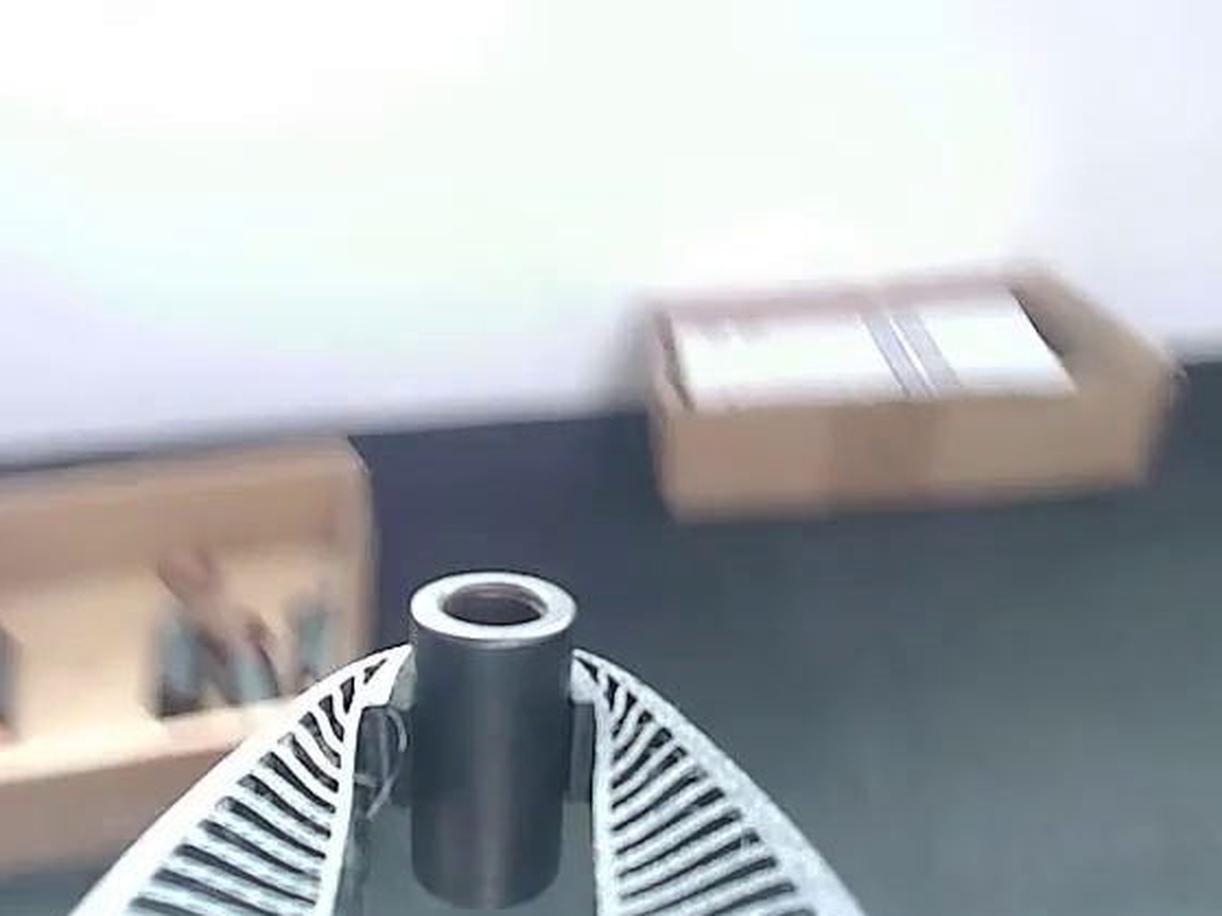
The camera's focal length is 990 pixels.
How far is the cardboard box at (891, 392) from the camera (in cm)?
36.4
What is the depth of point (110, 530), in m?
0.379
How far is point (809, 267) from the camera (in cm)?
46.5
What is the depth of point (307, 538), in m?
0.386
